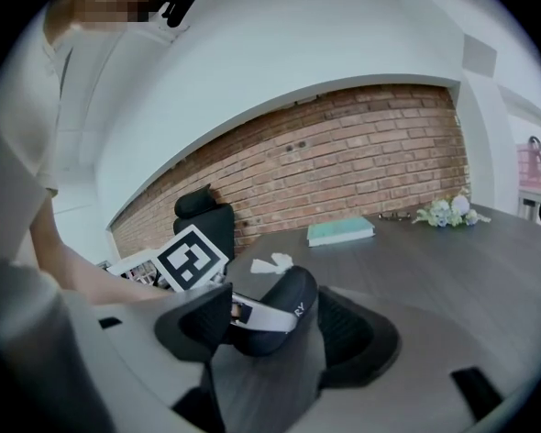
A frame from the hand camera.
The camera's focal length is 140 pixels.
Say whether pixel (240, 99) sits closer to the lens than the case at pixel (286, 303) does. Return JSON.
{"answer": false}
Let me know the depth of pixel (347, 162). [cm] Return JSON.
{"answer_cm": 62}
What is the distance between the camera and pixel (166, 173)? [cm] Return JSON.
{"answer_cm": 104}
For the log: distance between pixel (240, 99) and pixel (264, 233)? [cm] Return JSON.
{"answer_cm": 77}
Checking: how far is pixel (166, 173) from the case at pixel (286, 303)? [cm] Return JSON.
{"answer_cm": 139}
